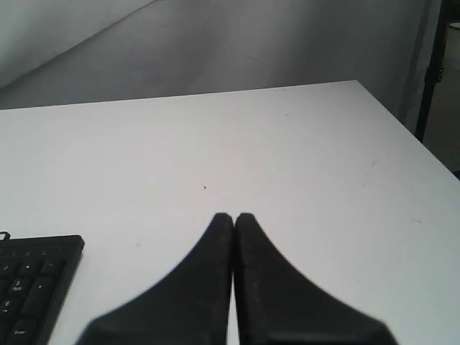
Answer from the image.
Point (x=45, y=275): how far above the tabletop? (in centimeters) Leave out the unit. 1.8
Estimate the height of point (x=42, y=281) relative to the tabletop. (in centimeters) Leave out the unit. 1.8
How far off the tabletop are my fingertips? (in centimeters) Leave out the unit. 17.0
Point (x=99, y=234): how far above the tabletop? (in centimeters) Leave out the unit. 0.0
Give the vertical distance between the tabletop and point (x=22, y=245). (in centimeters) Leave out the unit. 1.8
